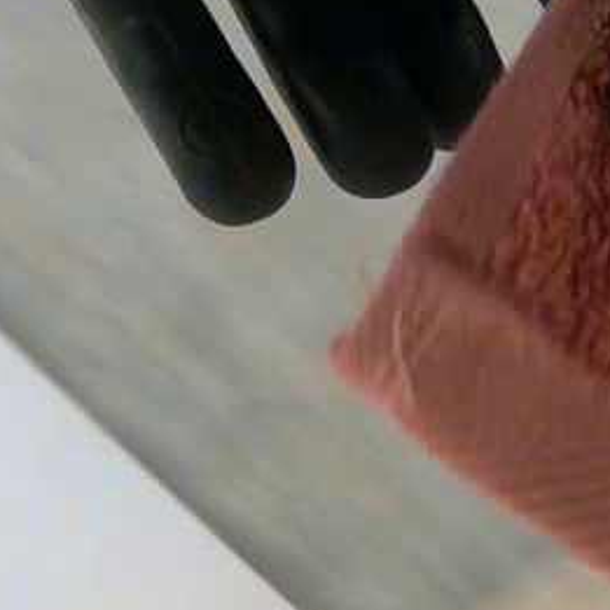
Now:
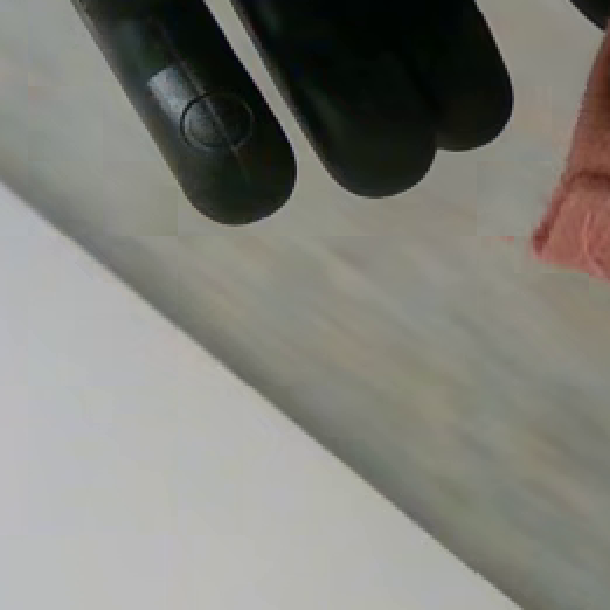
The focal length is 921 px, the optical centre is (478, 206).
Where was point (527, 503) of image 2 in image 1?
[152, 376]
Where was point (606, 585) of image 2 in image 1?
[205, 445]
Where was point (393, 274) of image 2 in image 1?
[69, 173]
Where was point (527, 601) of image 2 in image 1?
[137, 453]
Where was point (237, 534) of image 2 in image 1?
out of view
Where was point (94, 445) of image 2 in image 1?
out of view
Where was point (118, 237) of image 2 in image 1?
out of view
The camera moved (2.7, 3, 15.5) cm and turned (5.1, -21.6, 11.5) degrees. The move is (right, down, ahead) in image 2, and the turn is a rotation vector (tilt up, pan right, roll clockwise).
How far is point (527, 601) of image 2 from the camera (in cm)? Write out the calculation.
In image 1: (137, 453)
Lens distortion: small
With the camera's turn undone = (137, 453) rotated by (-5.1, 21.6, -11.5) degrees = (554, 555)
Shift in y = 555 - 601 = -46 px
Pixels from centre = 555 - 206 = 349 px
Depth = (focal length · move down - pixels from centre · move ahead) / shift = (921 · 3 - 349 · 15.5) / (-46) = (2763 - 5409.5) / (-46) = -2646.5 / (-46) = 57.5 cm
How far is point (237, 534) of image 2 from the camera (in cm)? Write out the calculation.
In image 1: out of view, so can't triangulate
Depth by eye ≈ 53.9 cm
